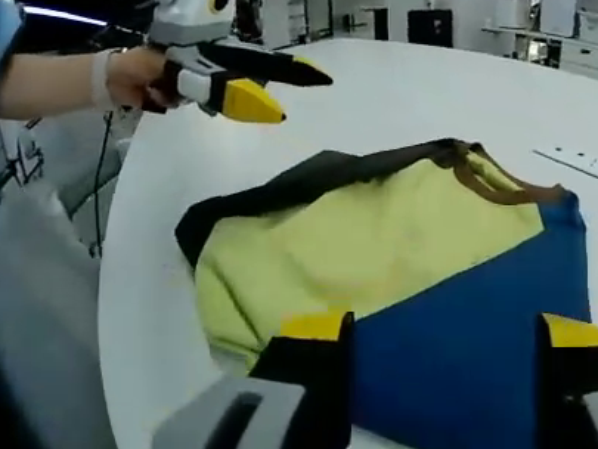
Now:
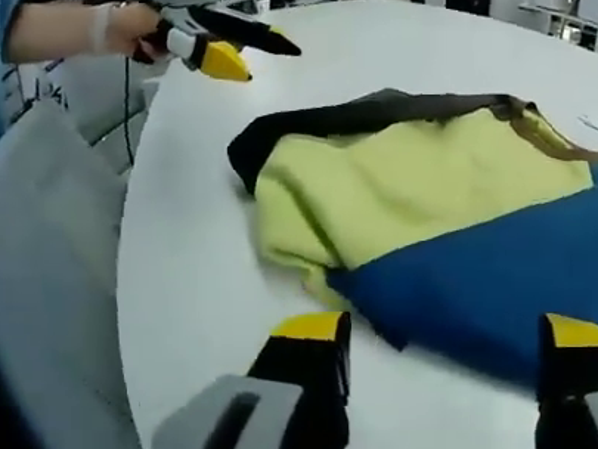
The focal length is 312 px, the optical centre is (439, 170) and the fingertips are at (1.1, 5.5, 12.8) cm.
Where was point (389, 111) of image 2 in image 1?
[321, 181]
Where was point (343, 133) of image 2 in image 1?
[276, 209]
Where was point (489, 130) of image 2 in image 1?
[430, 183]
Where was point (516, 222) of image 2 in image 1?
[457, 285]
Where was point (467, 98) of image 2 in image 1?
[405, 150]
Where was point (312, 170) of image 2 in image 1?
[241, 258]
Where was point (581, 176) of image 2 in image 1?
[529, 221]
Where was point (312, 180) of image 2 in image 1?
[241, 269]
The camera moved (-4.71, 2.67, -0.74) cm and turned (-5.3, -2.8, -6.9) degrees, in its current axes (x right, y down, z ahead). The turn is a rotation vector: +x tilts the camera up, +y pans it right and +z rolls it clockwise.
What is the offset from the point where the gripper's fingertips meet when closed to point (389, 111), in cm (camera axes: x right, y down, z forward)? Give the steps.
Same point in image 1: (321, 181)
Lens distortion: too large to triangulate
Depth by eye ≈ 28.1 cm
Right of the camera = (x - centre x) * depth / focal length = (389 - 439) * 28.1 / 312 = -4.5 cm
Down from the camera = (y - centre y) * depth / focal length = (111 - 170) * 28.1 / 312 = -5.3 cm
From the fingertips = (right, down, depth) - fingertips = (-4.5, -5.3, 28.1) - (1.1, 5.5, 12.8) = (-5.6, -10.8, 15.3) cm
Between the fingers? no
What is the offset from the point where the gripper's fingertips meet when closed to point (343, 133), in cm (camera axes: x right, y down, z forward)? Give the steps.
Same point in image 1: (276, 209)
Lens distortion: too large to triangulate
Depth by eye ≈ 26.4 cm
Right of the camera ≈ -8.4 cm
Down from the camera ≈ -3.2 cm
From the fingertips = (right, down, depth) - fingertips = (-8.4, -3.2, 26.4) - (1.1, 5.5, 12.8) = (-9.5, -8.7, 13.6) cm
Between the fingers? no
